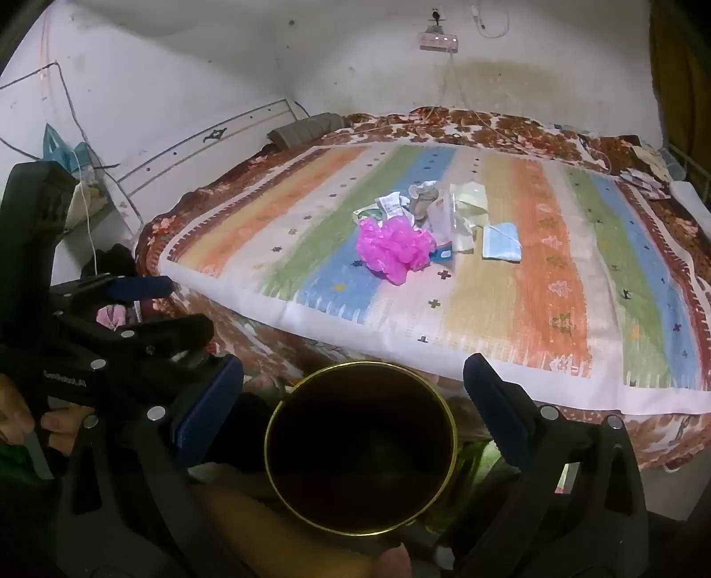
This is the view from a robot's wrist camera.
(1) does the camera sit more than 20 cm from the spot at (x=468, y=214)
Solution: Yes
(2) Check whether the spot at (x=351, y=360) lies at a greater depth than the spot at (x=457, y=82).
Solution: No
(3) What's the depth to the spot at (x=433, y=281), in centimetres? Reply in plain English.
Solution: The depth is 38.3 cm.
